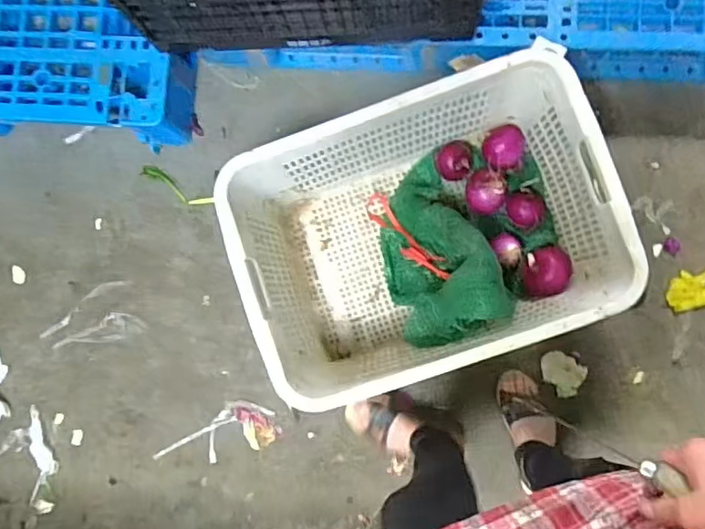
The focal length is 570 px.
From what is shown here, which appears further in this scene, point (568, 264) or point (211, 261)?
point (211, 261)

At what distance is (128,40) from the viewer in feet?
3.557

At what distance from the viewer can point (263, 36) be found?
1.025 m

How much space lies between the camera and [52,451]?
46.20 inches

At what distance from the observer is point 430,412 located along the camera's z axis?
1110mm

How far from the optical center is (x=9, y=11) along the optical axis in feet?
3.790

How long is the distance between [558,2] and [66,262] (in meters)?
1.095

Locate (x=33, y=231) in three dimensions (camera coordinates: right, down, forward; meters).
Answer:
(-0.680, -0.071, 1.221)

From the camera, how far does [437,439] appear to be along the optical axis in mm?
1004

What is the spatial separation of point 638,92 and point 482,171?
0.341 metres

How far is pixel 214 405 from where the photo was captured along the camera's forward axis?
116.4 cm

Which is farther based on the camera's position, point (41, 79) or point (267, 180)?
point (41, 79)

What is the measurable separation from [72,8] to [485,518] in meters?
1.171

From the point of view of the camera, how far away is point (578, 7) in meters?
1.009

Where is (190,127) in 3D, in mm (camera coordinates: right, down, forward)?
(-340, -288, 1202)

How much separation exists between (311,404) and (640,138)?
31.74 inches

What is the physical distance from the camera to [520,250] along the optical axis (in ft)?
3.492

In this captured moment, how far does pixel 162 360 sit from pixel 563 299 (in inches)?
31.18

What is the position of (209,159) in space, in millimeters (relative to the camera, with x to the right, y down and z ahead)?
(-305, -224, 1219)

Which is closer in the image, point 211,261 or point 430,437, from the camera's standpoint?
point 430,437

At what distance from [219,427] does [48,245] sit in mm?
532
